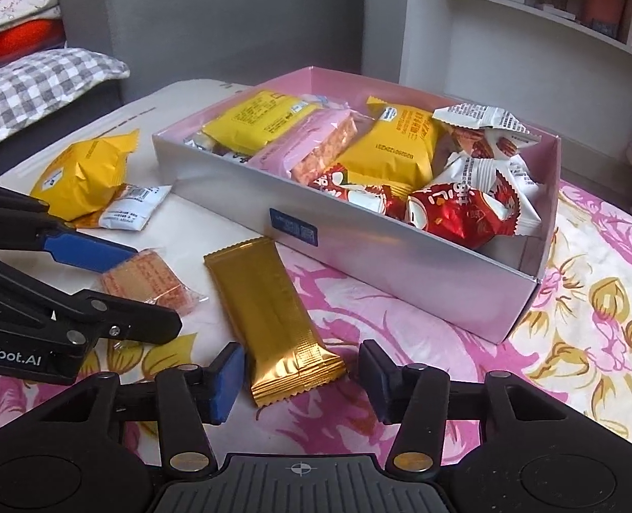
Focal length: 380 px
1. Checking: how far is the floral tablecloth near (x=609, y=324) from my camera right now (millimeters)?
181 millimeters.
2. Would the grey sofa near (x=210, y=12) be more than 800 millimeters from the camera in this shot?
No.
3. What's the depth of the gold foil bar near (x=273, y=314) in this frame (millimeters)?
169 millimeters.
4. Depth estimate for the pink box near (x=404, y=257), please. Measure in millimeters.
175 millimeters.
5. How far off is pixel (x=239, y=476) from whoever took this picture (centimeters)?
5 centimeters.
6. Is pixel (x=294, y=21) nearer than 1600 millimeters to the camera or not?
Yes.
